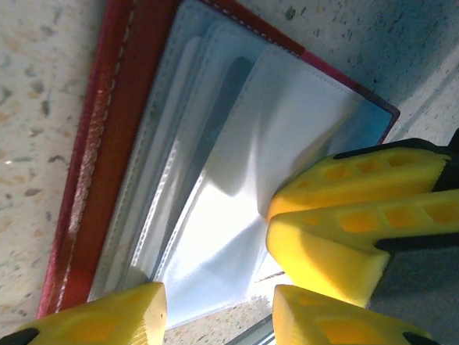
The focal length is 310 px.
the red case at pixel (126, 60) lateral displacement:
Left 1.9 cm.
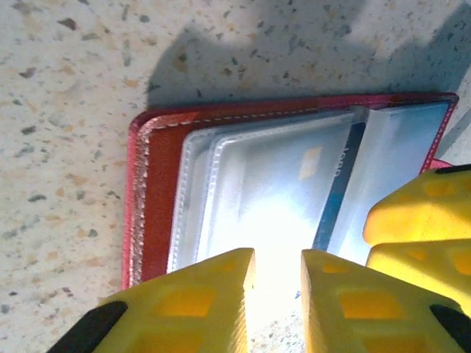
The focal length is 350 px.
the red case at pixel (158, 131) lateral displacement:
Left 2.6 cm.
